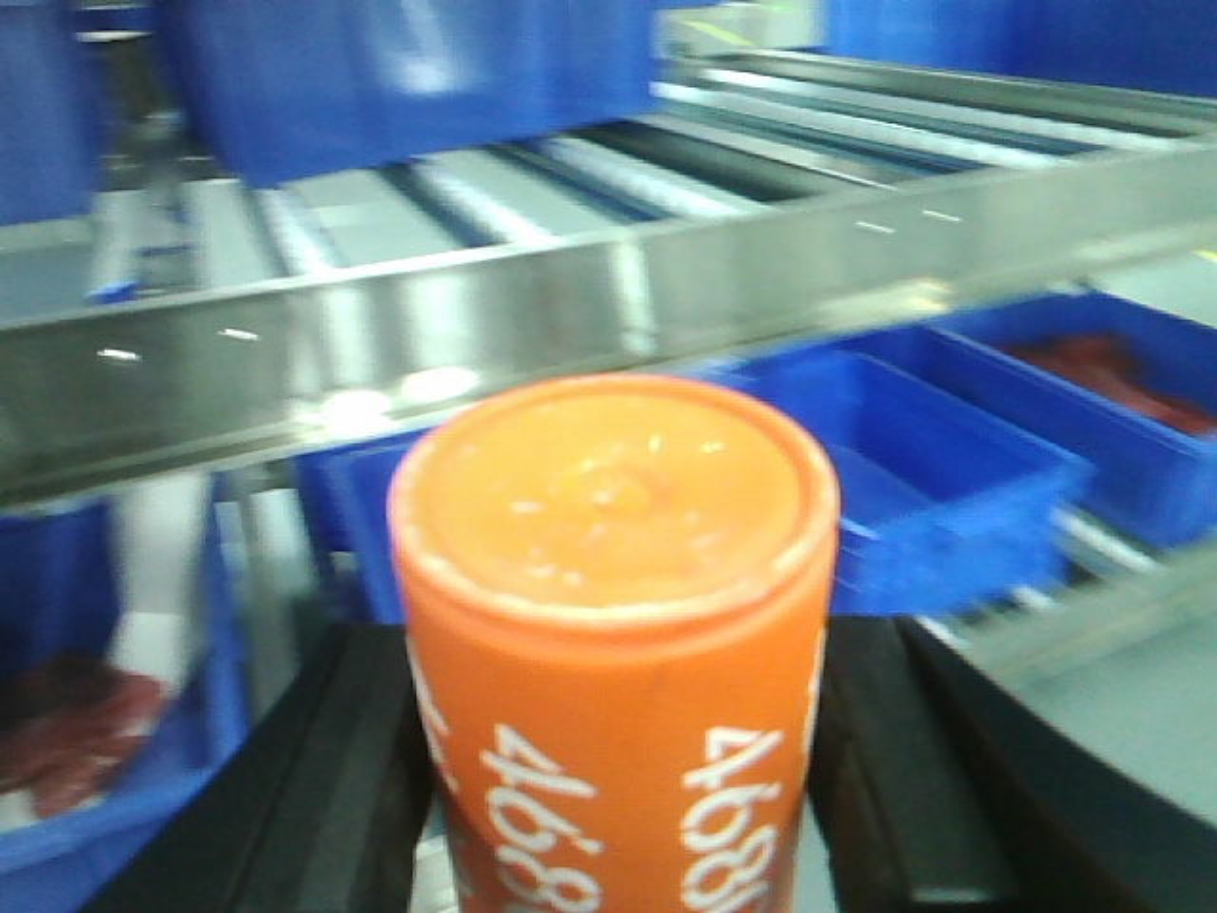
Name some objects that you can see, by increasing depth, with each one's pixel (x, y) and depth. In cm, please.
blue plastic bin: [50, 137]; 66.1 cm
blue plastic bin: [280, 90]; 76.1 cm
blue plastic bin: [900, 409]; 147.5 cm

